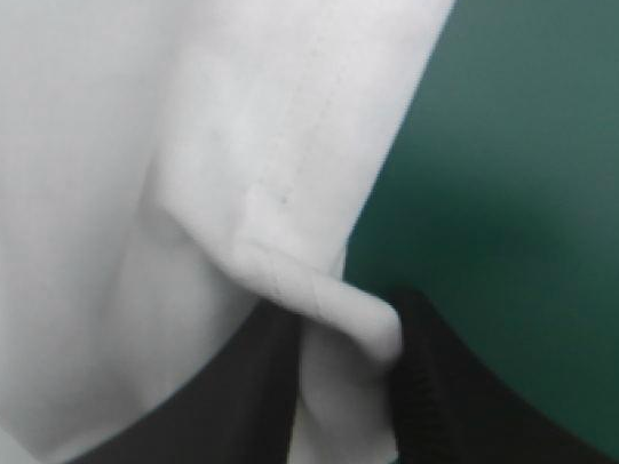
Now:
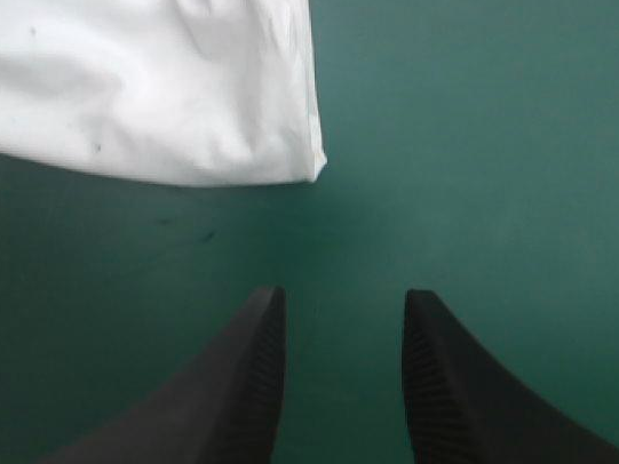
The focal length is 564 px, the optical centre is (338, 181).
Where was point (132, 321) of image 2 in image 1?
out of view
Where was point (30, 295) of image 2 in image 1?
out of view
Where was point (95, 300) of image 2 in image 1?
out of view
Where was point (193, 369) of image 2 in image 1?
on the gripper
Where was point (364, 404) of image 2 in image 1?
out of view
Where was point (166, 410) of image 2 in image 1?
on the gripper
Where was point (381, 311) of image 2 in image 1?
out of view
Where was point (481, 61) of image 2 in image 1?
out of view
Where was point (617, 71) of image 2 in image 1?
out of view
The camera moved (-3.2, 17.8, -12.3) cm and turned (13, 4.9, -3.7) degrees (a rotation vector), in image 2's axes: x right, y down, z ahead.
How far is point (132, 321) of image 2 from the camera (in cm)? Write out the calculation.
In image 1: out of view, so can't triangulate
Estimated depth ≈ 23.6 cm
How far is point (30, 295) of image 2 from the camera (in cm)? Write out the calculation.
In image 1: out of view, so can't triangulate
Estimated depth ≈ 23.1 cm
